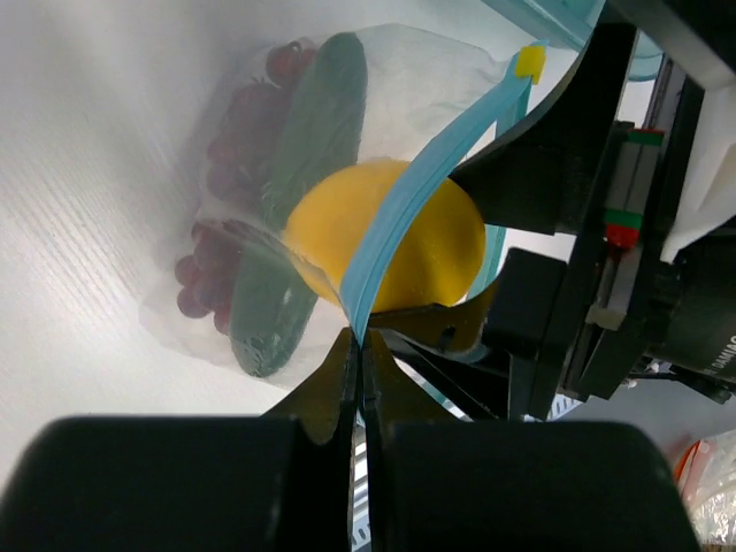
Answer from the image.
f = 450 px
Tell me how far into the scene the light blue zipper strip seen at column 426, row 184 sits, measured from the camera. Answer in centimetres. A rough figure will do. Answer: 13 cm
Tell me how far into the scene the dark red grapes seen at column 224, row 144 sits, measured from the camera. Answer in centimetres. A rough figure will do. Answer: 28 cm
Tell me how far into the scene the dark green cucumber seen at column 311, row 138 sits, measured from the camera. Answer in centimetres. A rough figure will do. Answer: 30 cm
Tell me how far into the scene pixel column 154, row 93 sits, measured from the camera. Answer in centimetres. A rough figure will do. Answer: 26 cm
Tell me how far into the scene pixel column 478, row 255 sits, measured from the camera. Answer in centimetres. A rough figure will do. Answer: 19 cm
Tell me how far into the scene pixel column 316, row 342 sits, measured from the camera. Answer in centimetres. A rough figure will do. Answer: 36 cm
